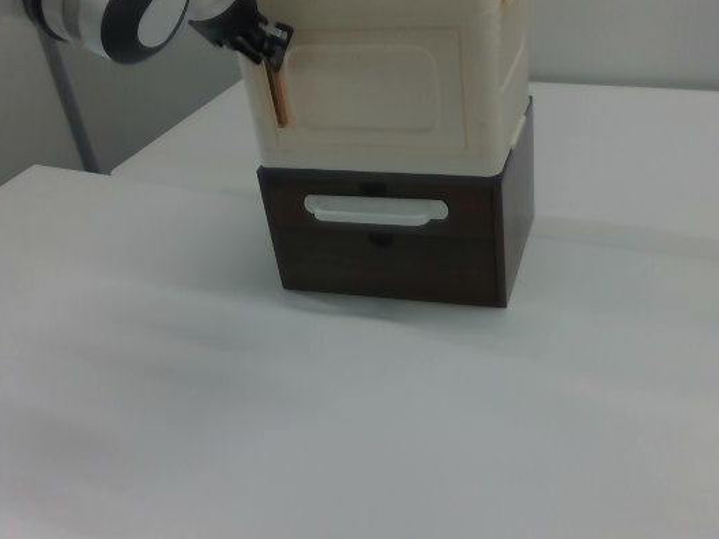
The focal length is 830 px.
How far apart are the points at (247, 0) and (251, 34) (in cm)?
5.4
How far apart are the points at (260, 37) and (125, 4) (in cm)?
23.6
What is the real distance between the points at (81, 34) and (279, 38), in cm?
25.3
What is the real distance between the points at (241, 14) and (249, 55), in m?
0.14
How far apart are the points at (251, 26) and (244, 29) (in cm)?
1.0
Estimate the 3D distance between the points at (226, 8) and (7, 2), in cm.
22.3
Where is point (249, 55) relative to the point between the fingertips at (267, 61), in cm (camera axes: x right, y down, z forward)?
-2.0, -0.4, -2.1
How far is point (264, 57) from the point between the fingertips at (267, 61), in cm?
5.2
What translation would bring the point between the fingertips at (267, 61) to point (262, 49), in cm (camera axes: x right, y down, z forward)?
0.1, 0.2, -6.9
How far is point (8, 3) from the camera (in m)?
0.77
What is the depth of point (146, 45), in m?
0.77
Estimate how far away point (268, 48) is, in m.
1.01
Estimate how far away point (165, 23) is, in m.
0.78
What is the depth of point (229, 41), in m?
0.99
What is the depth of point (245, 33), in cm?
95.6
